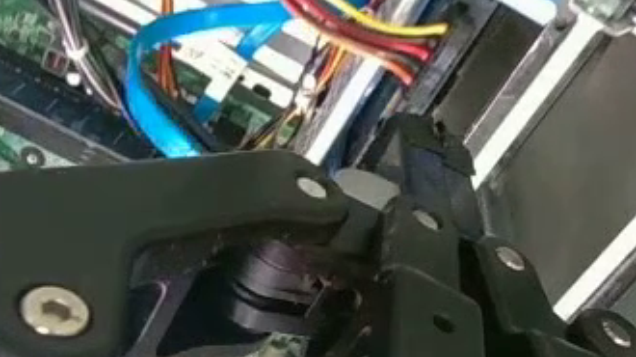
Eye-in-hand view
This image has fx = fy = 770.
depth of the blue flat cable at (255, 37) 11.5 inches
